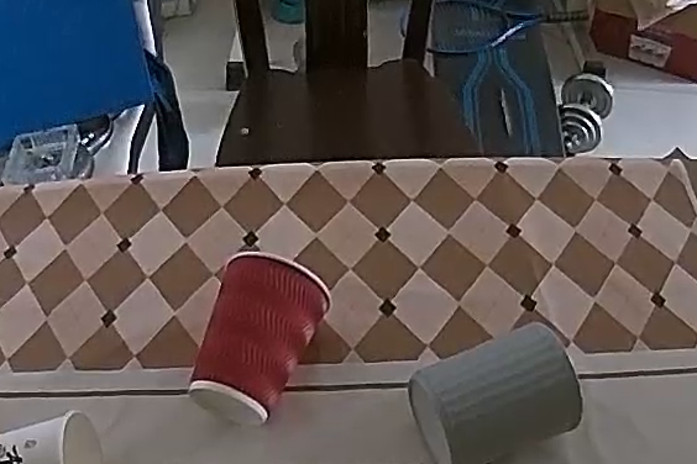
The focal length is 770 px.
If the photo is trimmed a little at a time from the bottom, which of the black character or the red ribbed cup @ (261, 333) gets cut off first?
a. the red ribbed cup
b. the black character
b
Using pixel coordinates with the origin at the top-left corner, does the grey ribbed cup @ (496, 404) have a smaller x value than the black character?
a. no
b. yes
a
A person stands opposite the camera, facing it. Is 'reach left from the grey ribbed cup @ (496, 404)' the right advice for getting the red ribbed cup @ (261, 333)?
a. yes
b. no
b
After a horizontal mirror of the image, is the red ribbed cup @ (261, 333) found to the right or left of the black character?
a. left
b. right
a
